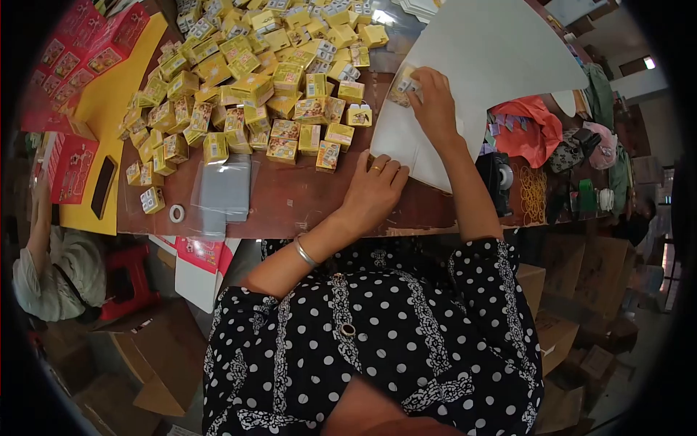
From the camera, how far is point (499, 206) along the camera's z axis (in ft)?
1.353

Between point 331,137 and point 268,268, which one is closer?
point 268,268

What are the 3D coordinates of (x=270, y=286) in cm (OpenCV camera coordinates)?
(-12.0, 12.0, 32.1)

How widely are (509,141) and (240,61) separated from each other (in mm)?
663

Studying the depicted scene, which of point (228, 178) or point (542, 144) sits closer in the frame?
point (228, 178)

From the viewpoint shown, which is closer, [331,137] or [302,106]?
[302,106]

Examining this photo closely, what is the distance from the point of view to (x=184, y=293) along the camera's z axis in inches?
30.91

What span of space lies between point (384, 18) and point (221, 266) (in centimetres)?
101.2

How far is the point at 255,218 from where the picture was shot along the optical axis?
0.396m

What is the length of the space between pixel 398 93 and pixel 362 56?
108 millimetres

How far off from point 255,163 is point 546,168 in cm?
83.6

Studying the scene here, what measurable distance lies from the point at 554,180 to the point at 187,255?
1.410 m

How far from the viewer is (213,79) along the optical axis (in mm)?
296

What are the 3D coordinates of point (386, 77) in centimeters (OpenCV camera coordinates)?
(8.7, -29.5, 43.3)

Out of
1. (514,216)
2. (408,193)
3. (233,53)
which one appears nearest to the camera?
(233,53)

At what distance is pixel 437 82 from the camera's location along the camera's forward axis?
31.1 cm

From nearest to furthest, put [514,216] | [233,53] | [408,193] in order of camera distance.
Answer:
[233,53] → [408,193] → [514,216]

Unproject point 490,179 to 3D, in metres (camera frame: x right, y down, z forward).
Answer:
(0.321, -0.068, 0.427)

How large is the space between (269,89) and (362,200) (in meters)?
0.227

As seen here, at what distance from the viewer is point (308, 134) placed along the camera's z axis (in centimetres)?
36.2

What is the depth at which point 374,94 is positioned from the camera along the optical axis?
437 millimetres

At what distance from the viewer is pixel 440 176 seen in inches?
17.68

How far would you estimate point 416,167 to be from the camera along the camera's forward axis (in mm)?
433
